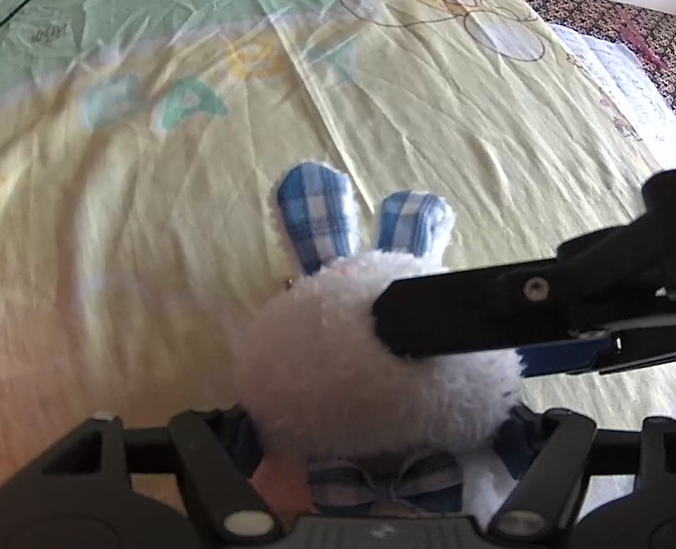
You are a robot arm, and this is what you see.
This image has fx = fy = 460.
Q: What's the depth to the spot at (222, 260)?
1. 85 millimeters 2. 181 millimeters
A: 2
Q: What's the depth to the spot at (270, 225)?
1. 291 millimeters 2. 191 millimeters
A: 2
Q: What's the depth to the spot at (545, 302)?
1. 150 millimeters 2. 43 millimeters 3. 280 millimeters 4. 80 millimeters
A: 4
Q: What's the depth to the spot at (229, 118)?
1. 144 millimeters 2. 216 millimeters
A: 2
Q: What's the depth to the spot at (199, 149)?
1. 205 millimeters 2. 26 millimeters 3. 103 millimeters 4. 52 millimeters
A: 1
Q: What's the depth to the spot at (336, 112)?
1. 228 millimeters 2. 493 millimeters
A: 1
